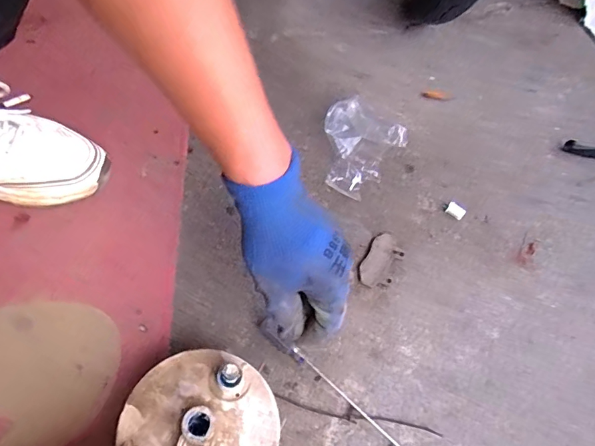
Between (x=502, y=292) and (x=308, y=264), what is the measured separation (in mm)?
274

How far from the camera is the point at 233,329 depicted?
428 mm

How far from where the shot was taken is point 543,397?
0.41m

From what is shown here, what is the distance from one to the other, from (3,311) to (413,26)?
2.252 feet

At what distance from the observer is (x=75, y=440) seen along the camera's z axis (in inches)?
13.86

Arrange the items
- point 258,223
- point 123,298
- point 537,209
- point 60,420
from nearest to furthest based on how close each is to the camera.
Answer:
point 258,223 → point 60,420 → point 123,298 → point 537,209

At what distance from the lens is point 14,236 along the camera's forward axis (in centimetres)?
44.1

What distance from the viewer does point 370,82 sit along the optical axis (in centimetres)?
63.4

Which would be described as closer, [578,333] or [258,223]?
[258,223]

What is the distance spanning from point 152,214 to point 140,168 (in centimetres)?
6.5

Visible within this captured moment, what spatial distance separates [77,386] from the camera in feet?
1.24

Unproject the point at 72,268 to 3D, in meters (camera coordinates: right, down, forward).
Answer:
(-0.230, 0.047, 0.434)

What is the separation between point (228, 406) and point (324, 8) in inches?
25.40

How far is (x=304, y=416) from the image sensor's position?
39.0 centimetres

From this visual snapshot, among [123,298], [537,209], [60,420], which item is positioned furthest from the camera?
[537,209]

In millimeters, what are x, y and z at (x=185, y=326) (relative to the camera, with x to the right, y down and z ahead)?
(-110, 101, 421)

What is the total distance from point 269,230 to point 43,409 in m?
0.26

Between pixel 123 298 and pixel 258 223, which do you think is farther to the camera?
pixel 123 298

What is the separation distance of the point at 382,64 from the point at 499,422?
49.5 cm

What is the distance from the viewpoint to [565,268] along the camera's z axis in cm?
49.2

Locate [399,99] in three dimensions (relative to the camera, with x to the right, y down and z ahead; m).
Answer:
(0.142, -0.173, 0.611)

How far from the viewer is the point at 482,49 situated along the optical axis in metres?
0.71
